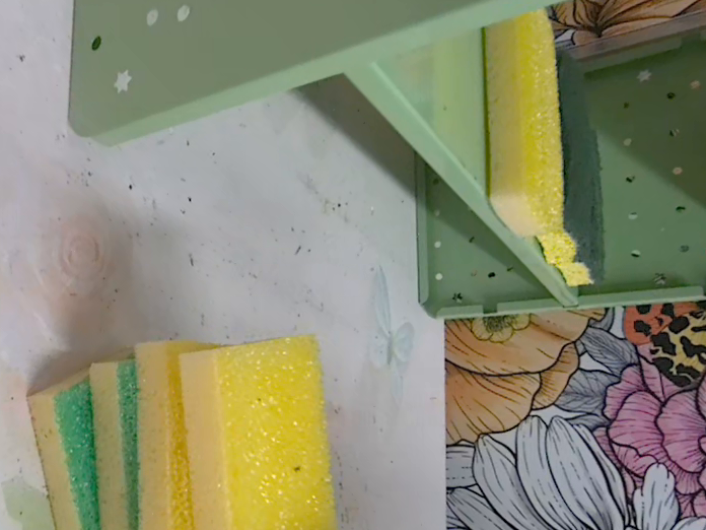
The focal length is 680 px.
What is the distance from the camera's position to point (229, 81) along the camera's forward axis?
253 mm

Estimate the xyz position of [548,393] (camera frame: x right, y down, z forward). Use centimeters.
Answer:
(18.8, 13.0, 83.9)

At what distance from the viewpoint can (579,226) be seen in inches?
19.98

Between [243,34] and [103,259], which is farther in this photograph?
[103,259]

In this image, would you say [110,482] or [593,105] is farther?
[593,105]

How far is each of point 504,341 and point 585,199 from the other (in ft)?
1.190

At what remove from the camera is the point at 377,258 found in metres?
0.634

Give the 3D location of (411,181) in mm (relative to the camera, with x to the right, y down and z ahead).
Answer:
(46, -75, 744)

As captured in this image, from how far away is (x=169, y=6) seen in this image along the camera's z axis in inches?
10.63

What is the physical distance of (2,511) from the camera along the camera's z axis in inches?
8.77

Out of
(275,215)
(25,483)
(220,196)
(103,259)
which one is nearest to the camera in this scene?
(25,483)

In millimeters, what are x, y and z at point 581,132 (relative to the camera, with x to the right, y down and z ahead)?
(133, -77, 536)

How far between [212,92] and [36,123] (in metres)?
0.076

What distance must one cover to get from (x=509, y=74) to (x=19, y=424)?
29.2 cm

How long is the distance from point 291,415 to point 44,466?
3.87 inches

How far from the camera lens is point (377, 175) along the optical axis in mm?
652

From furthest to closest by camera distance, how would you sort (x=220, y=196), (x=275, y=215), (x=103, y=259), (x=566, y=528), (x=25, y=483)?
(x=566, y=528) → (x=275, y=215) → (x=220, y=196) → (x=103, y=259) → (x=25, y=483)

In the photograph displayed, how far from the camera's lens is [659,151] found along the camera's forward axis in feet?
2.302

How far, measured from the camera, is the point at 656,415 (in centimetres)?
80.5

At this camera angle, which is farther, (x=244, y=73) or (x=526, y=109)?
(x=526, y=109)

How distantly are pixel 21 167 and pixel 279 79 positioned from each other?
10.4cm

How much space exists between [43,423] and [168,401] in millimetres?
55

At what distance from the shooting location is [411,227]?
0.732m
